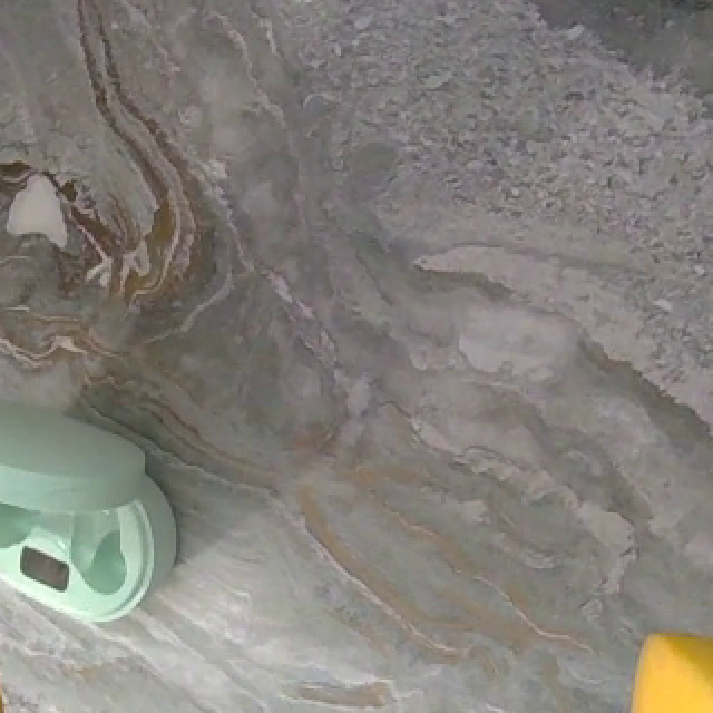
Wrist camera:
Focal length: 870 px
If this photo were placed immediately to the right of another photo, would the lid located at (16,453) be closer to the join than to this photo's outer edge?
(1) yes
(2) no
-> 1
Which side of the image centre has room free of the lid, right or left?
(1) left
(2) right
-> 2
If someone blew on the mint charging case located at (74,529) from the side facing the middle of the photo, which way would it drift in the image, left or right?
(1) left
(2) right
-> 1
